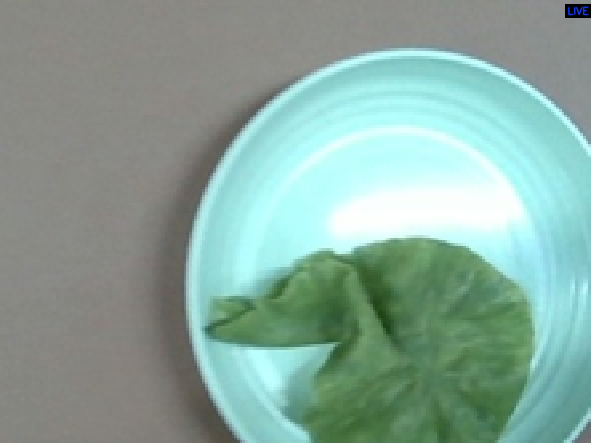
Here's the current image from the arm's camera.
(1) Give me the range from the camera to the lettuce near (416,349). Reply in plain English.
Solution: Relative to the camera, the lettuce near (416,349) sits at a depth of 13.9 inches.
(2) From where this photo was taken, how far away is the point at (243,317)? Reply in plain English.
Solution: The camera's distance to the point at (243,317) comes out to 13.1 inches.
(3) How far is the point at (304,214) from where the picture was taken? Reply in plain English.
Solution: The distance from the camera to the point at (304,214) is 14.0 inches.
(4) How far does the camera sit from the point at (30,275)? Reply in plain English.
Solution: The scene depth at the point at (30,275) is 13.1 inches.
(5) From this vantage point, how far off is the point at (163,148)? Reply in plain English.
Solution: Seen from the camera, the point at (163,148) lies at a depth of 13.7 inches.
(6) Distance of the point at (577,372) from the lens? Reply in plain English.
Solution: The z-distance from the camera to the point at (577,372) is 14.6 inches.
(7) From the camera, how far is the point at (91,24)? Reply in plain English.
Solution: The point at (91,24) sits 13.5 inches from the camera.
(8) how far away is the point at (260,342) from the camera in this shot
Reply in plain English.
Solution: From the lens, the point at (260,342) is about 13.4 inches away.
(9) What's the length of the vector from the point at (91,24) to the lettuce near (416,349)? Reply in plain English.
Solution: Straight-line distance, the point at (91,24) to the lettuce near (416,349): 7.7 inches.
